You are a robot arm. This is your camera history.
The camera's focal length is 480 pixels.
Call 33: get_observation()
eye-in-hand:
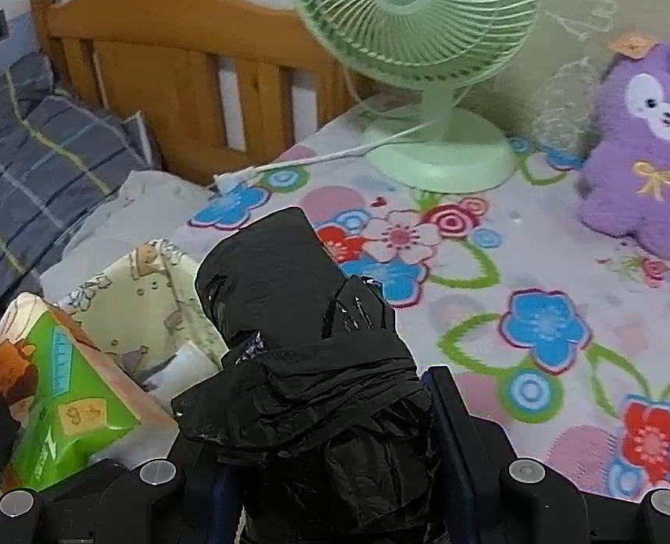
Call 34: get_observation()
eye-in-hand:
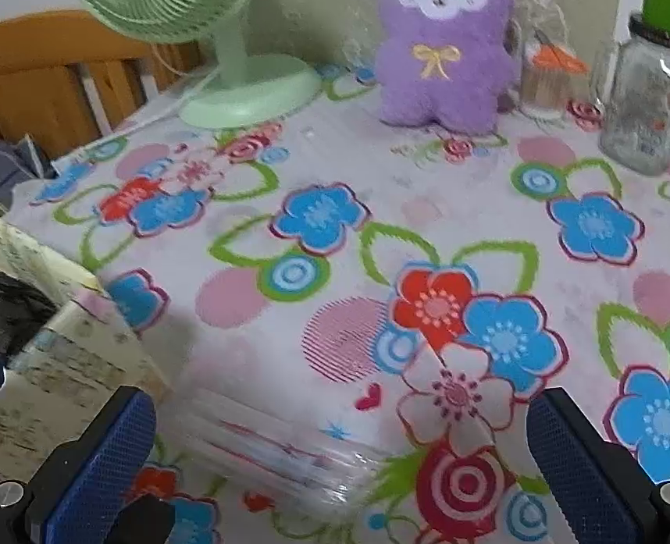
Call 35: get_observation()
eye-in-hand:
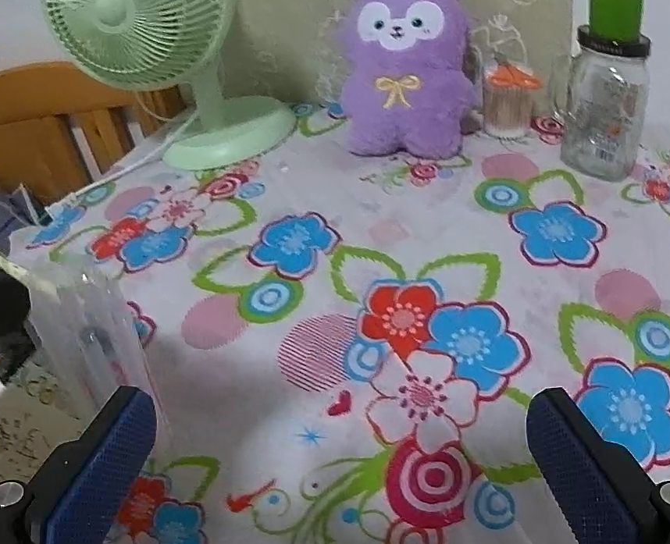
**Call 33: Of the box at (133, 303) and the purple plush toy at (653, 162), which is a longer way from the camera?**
The purple plush toy lies farther out.

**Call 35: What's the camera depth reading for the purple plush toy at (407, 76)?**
Roughly 44.2 cm from the viewpoint.

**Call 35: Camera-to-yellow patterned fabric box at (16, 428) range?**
19.3 cm or so.

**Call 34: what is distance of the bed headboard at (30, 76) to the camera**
It's roughly 77.5 cm from the lens.

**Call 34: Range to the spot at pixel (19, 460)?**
Somewhere near 17.8 cm.

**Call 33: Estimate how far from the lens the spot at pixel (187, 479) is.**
It's 7.9 cm away.

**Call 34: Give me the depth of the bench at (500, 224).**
Somewhere near 35.1 cm.

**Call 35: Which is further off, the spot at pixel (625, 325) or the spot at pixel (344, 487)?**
Looks like the spot at pixel (625, 325).

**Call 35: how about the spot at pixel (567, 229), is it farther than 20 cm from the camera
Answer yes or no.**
yes

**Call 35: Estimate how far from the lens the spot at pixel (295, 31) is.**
Maybe 57.4 cm.

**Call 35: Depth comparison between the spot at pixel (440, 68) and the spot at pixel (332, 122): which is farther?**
I think the spot at pixel (332, 122).

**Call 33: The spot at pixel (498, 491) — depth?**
The depth is 7.4 cm.

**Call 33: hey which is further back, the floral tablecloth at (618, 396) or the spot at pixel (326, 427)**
Farther: the floral tablecloth at (618, 396)

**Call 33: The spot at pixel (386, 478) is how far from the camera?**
The depth is 8.7 cm.

